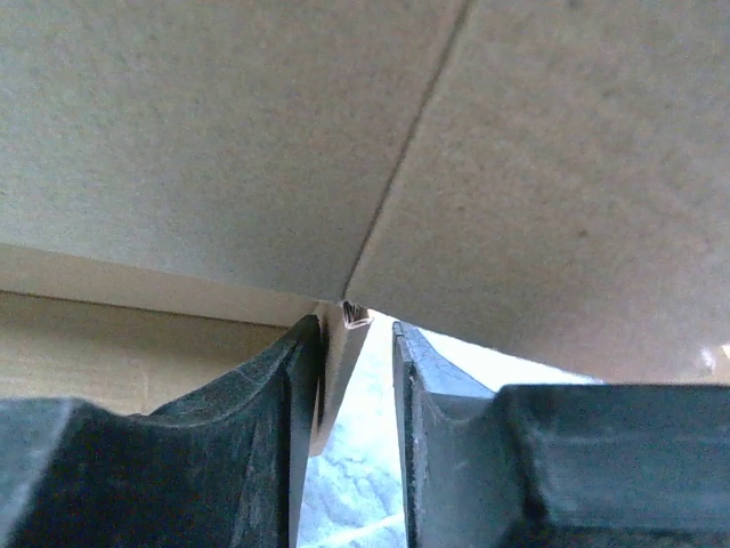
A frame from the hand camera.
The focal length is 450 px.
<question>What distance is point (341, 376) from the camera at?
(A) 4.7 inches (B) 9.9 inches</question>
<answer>(A)</answer>
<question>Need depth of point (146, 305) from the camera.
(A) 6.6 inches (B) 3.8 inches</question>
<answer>(A)</answer>
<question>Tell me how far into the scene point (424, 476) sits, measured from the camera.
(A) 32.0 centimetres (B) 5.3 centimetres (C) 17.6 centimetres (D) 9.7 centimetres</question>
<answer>(B)</answer>
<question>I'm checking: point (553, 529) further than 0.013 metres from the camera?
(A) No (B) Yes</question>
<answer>(B)</answer>
